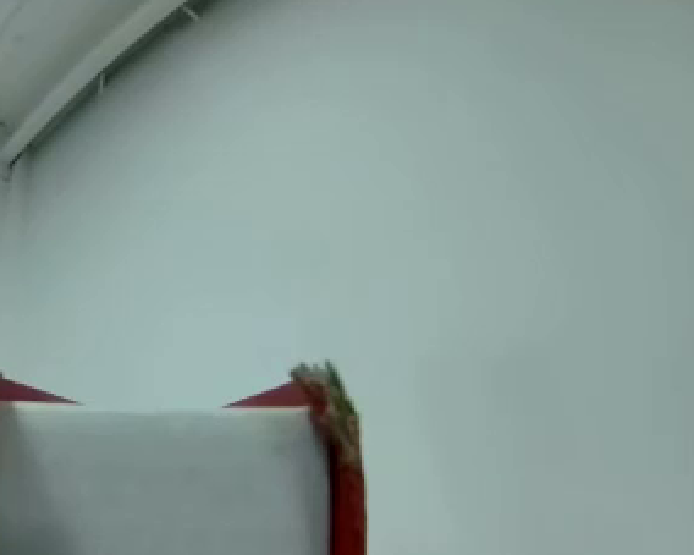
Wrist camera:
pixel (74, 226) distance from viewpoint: 48.8 inches.
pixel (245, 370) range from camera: 33.8 inches.
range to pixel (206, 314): 36.9 inches.
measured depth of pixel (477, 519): 25.1 inches.
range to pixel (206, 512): 2.4 inches.
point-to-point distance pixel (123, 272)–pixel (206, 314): 15.7 inches.
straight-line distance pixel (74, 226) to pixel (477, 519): 63.5 inches.
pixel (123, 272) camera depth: 42.3 inches.
